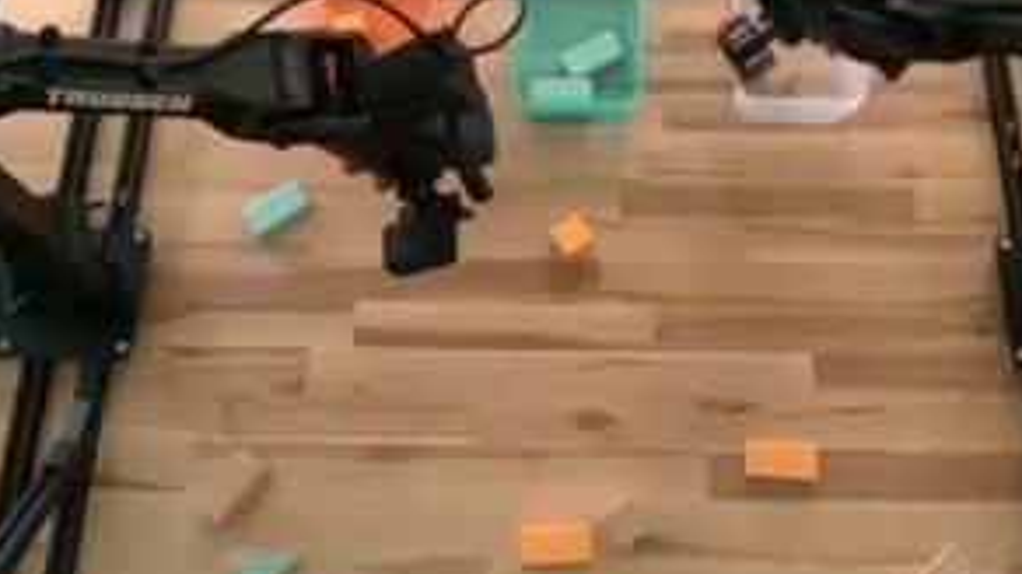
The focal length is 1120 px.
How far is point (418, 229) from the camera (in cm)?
88.3
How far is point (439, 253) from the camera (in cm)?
87.4
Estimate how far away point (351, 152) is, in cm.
84.1
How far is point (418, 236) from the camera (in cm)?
88.0
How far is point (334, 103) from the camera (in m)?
0.825
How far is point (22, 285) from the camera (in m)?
0.898
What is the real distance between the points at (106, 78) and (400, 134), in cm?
23.2
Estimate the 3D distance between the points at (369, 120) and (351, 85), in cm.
2.9
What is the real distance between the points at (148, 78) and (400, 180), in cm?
23.6
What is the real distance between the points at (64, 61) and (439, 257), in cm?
31.5
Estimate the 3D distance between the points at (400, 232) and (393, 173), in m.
0.048
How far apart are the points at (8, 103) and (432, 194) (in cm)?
33.2
